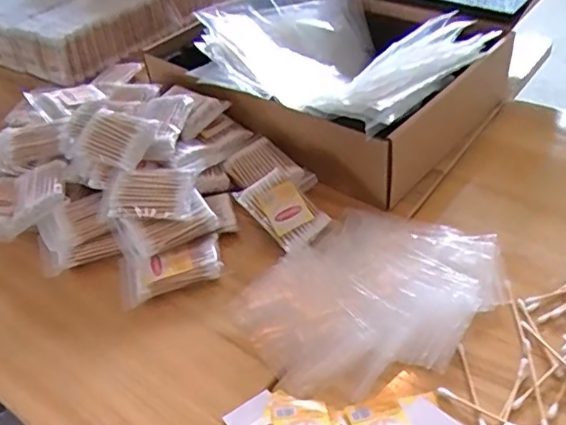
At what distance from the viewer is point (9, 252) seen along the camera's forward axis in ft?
1.788

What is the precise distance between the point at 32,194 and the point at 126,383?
0.783 ft

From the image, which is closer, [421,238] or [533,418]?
[533,418]

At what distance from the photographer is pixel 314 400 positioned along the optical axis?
39.7 cm

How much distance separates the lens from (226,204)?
553 millimetres

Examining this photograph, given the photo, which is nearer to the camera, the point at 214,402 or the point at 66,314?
the point at 214,402

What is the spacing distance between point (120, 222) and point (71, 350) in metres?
0.123

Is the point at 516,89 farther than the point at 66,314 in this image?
Yes

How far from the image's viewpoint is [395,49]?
0.527 metres

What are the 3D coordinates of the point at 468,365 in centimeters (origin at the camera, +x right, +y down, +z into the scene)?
(13.7, 11.3, 41.0)

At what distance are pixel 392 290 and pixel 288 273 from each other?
87 millimetres

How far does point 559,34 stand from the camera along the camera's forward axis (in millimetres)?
2023

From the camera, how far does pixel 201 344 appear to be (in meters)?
0.442

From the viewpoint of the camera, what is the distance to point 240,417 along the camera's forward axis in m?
0.390

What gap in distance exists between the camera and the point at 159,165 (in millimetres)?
547

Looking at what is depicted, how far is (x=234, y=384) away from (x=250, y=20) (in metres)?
0.453

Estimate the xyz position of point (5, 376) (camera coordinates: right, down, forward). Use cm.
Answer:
(-22.8, 13.5, 45.4)

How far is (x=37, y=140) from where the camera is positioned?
606mm

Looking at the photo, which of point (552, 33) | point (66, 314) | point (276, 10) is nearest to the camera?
point (66, 314)

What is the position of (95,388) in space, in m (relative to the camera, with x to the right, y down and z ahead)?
(-0.145, 0.136, 0.428)

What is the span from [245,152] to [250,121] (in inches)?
1.62

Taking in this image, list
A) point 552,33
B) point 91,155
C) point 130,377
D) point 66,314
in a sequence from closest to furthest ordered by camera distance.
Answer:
point 130,377, point 66,314, point 91,155, point 552,33
